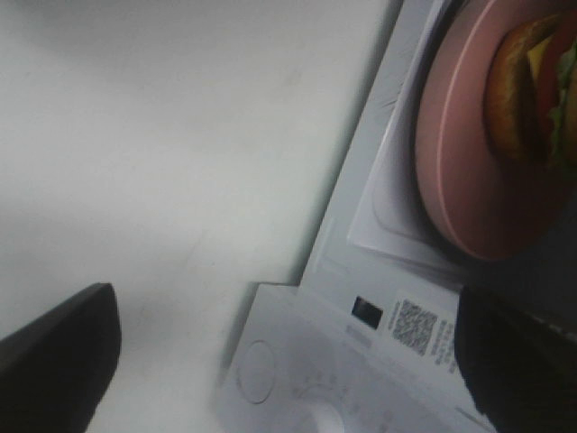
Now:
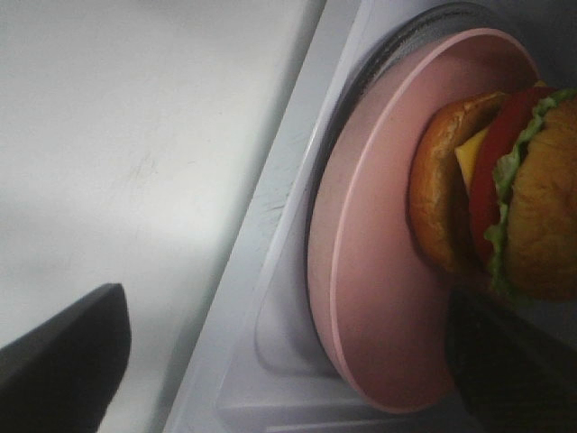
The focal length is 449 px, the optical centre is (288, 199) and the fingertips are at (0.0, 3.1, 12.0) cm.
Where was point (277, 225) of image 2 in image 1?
[390, 115]
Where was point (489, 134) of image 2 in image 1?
[554, 39]
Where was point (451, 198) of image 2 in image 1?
[520, 96]
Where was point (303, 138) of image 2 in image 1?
[409, 51]
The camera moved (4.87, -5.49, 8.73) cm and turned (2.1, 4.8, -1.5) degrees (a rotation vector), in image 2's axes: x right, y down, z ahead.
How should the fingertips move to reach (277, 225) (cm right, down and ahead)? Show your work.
Match in image 1: (390, 115)
Lens distortion: small
Without the rotation = (390, 115) rotated by (-2.1, -4.8, 1.5) degrees = (352, 135)
Parallax in y = 135 - 225 = -90 px
Pixels from centre = 135 - 199 = -64 px
Depth = (focal length * move down - pixels from centre * move ahead) / parallax = (449 * (-5.49) - (-64) * 8.73) / (-90) = (-2465.01 - (-558.72)) / (-90) = -1906.29 / (-90) = 21.2 cm
Right of the camera = (x - centre x) * depth / focal length = (277 - 288) * 21.2 / 449 = -0.5 cm
Down from the camera = (y - centre y) * depth / focal length = (225 - 199) * 21.2 / 449 = 1.2 cm
From the fingertips = (right, down, depth) - fingertips = (-0.5, 1.2, 21.2) - (0.0, 3.1, 12.0) = (-0.5, -1.9, 9.2) cm
Between the fingers? no
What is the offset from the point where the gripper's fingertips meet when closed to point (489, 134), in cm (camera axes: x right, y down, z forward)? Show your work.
Match in image 1: (554, 39)
Lens distortion: small
Without the rotation = (554, 39) rotated by (-2.1, -4.8, 1.5) degrees = (506, 70)
Parallax in y = 70 - 134 = -64 px
Pixels from centre = 70 - 199 = -129 px
Depth = (focal length * move down - pixels from centre * move ahead) / parallax = (449 * (-5.49) - (-129) * 8.73) / (-64) = (-2465.01 - (-1126.17)) / (-64) = -1338.84 / (-64) = 20.9 cm
Right of the camera = (x - centre x) * depth / focal length = (489 - 288) * 20.9 / 449 = 9.4 cm
Down from the camera = (y - centre y) * depth / focal length = (134 - 199) * 20.9 / 449 = -3.0 cm
From the fingertips = (right, down, depth) - fingertips = (9.4, -3.0, 20.9) - (0.0, 3.1, 12.0) = (9.4, -6.1, 8.9) cm
Between the fingers? no
